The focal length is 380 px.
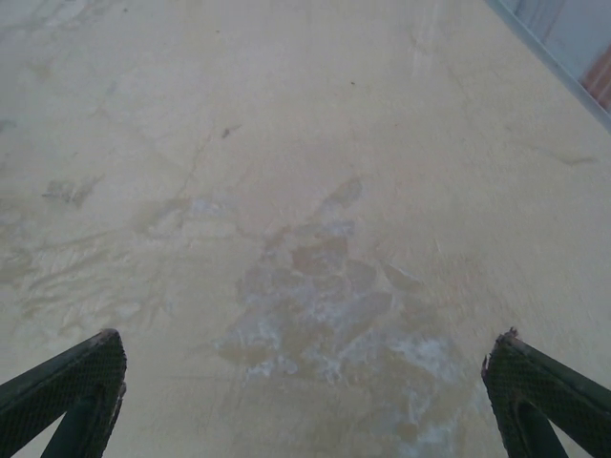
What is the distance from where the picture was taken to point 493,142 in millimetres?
221

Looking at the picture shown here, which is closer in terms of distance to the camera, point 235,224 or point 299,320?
point 299,320

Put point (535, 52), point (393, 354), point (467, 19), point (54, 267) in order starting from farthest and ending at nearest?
point (467, 19) → point (535, 52) → point (54, 267) → point (393, 354)

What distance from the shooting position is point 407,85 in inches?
9.87

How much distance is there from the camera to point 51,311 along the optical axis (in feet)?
0.60

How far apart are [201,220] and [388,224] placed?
100 millimetres

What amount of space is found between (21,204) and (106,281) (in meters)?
0.08

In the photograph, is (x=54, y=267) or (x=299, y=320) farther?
(x=54, y=267)

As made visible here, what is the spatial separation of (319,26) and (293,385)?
0.854ft

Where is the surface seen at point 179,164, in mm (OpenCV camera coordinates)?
(-75, -37, 226)

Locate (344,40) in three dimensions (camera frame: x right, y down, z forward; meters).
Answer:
(0.031, -0.139, 0.279)

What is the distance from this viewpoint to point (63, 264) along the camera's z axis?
7.69 inches

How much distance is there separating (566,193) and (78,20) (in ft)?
1.27

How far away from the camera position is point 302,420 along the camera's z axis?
0.498 ft

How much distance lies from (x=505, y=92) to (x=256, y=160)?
0.548 feet

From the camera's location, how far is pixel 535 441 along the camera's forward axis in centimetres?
7.9

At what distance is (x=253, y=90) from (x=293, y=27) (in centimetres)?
7.7

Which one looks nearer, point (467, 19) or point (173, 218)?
point (173, 218)

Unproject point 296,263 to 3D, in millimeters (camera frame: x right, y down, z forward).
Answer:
(-3, 19, 188)

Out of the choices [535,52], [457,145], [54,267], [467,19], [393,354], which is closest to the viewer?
[393,354]

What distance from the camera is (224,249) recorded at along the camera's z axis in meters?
0.19

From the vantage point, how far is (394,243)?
19.0cm

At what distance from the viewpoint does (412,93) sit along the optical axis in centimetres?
24.6
